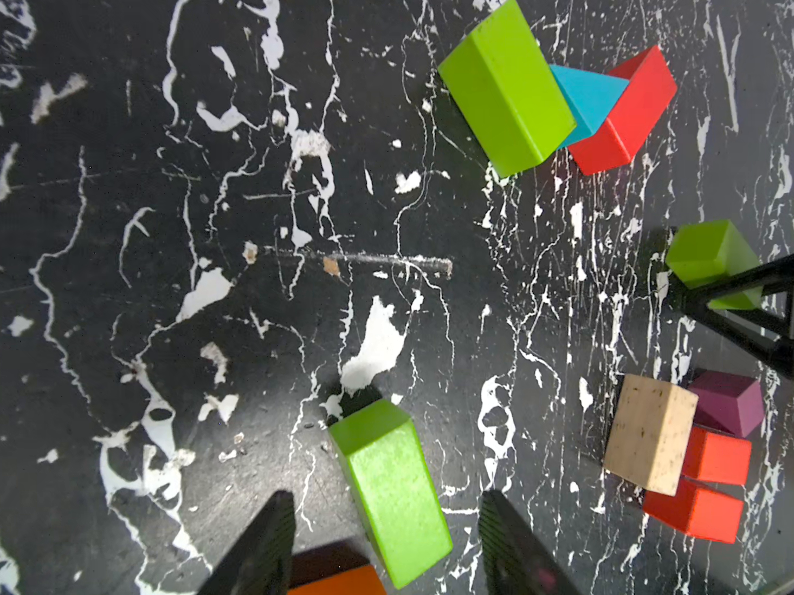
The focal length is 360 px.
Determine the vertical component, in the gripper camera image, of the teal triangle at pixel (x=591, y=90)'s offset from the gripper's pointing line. Up: 0.096 metres
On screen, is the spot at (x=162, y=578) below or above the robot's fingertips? Below
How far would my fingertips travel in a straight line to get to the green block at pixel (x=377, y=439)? 0.043 metres
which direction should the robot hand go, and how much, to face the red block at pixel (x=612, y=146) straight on Right: 0.115 metres, then up: 0.072 metres
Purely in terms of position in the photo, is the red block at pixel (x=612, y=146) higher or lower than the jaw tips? Higher
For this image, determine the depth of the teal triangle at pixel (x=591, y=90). 0.172 metres
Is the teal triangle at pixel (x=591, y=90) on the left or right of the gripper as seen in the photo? Right
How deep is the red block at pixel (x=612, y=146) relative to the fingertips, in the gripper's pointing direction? 0.140 metres
